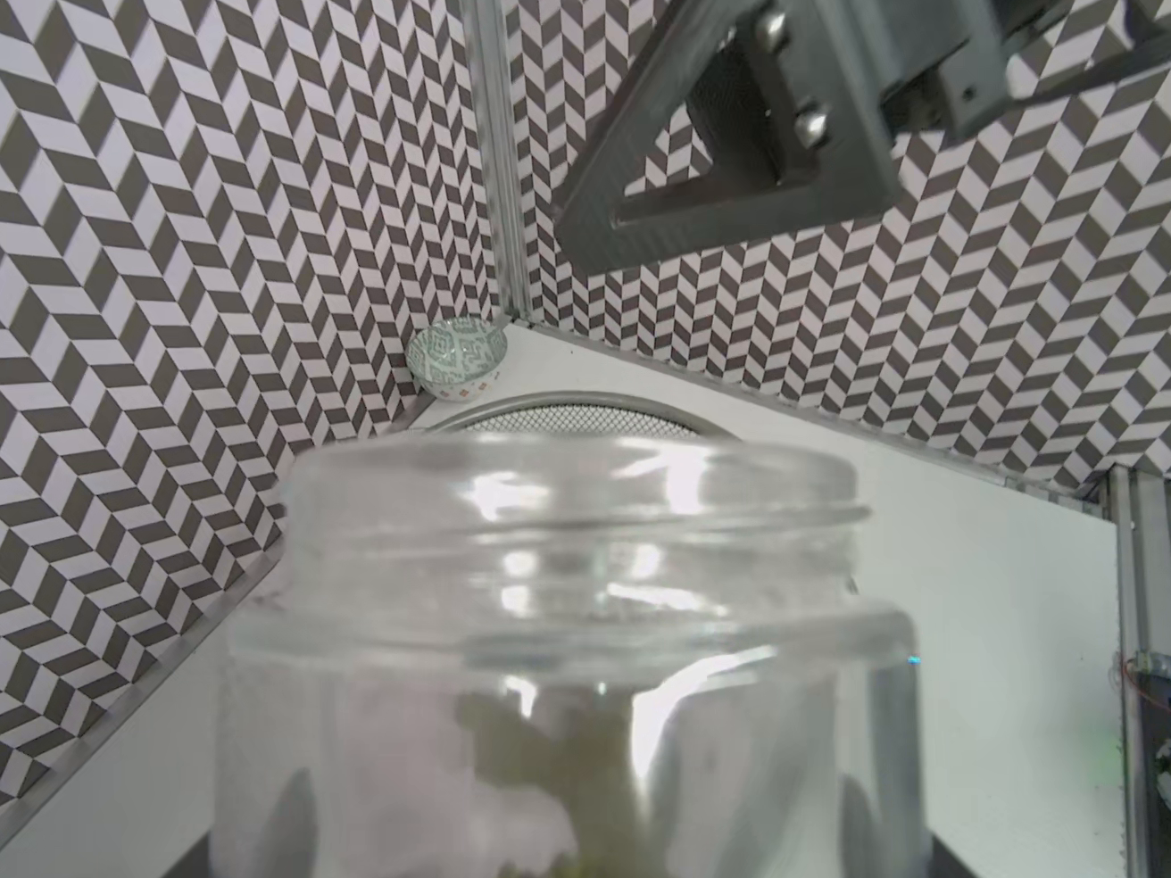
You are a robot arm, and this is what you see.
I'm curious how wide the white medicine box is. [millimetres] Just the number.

No white medicine box in this image.

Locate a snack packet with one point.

No snack packet in view.

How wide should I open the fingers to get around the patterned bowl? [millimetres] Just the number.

96

